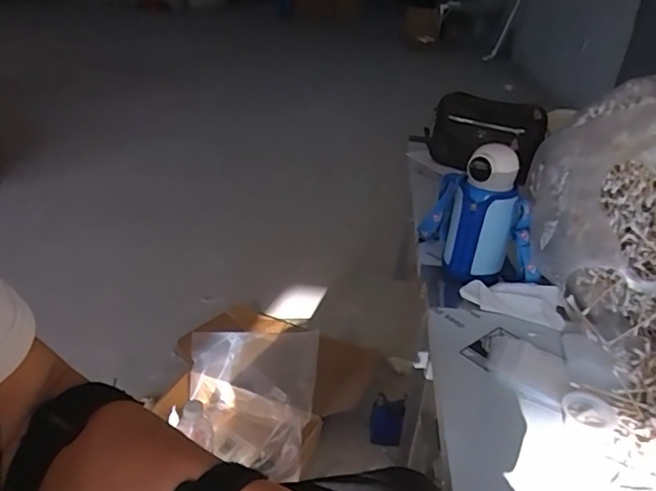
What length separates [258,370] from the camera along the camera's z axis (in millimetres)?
1121

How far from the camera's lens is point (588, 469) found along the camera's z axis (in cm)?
52.3

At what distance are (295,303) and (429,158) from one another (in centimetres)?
55.4

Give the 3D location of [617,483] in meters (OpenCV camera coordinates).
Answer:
(0.284, 0.234, 0.511)

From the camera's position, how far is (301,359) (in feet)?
3.731

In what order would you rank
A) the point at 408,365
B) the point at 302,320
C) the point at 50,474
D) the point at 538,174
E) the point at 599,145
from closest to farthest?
the point at 50,474
the point at 599,145
the point at 538,174
the point at 408,365
the point at 302,320

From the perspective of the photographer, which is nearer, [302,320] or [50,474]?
[50,474]

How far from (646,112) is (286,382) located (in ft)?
2.662

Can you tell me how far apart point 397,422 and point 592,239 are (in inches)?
21.29

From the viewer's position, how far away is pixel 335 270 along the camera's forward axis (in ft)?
7.429

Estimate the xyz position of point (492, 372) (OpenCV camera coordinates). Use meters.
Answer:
(0.200, 0.155, 0.634)

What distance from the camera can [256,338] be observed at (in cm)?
117.9

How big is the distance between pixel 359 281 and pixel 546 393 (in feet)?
5.020

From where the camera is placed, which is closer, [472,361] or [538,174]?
[472,361]

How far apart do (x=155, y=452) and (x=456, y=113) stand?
3.562ft

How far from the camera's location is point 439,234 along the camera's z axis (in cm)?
87.8

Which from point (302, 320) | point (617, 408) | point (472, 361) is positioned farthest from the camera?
point (302, 320)

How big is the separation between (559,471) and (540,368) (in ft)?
0.451

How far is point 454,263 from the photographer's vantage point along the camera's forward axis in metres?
0.829

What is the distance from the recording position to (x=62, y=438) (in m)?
0.274

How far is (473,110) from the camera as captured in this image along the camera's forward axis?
1161 millimetres

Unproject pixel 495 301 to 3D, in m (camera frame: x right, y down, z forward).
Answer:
(0.243, 0.081, 0.755)

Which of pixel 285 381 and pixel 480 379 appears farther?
pixel 285 381
